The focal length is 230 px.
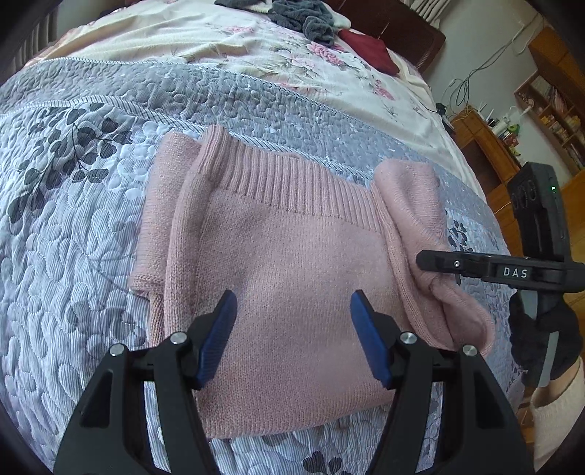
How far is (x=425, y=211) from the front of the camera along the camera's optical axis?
22.4 centimetres

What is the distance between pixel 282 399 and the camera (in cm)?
13.4

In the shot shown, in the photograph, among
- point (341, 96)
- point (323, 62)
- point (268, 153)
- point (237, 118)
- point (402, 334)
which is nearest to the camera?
point (402, 334)

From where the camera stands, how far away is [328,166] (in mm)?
314

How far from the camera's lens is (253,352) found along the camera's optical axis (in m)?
0.146

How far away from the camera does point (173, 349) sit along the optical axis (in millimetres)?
66

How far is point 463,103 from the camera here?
1.416m

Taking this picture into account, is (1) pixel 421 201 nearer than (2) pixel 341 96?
Yes

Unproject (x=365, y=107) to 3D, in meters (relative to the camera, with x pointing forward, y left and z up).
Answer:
(0.431, -0.164, 0.303)

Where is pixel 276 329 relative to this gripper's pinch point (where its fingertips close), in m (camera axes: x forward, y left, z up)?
(0.033, 0.013, -0.034)

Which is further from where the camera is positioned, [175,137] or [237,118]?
[237,118]

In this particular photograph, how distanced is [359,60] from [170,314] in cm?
98.9

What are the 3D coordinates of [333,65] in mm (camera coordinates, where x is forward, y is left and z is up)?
(554, -129, 565)

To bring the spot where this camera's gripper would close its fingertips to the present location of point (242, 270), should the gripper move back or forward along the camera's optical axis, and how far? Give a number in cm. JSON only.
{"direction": "forward", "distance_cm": 3.8}

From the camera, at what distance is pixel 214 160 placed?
0.579ft

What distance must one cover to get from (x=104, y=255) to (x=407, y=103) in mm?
980

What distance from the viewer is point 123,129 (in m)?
0.177

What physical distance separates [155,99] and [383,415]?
1.476 feet

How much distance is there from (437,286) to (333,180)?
6.31 inches

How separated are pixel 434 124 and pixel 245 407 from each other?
1.120 metres

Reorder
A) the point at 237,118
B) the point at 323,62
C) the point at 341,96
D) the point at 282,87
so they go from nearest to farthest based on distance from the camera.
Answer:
the point at 237,118 < the point at 282,87 < the point at 341,96 < the point at 323,62

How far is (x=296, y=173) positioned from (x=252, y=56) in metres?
0.395

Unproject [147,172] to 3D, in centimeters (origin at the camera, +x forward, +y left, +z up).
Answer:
(18.1, 14.5, 6.8)

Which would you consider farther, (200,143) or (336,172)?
(336,172)

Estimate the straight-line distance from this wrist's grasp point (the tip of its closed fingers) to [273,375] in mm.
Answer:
67

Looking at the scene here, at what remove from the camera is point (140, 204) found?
165mm

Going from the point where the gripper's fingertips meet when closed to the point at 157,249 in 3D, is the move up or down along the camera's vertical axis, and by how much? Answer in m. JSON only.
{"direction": "up", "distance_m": 0.029}
